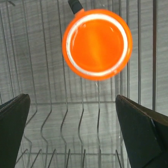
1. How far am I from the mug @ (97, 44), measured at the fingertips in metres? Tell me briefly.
Looks like 0.069 metres.
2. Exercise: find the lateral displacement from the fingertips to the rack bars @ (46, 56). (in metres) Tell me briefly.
Around 0.053 metres to the left.
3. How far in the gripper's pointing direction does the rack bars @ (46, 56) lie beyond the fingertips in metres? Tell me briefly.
Still 0.139 metres.
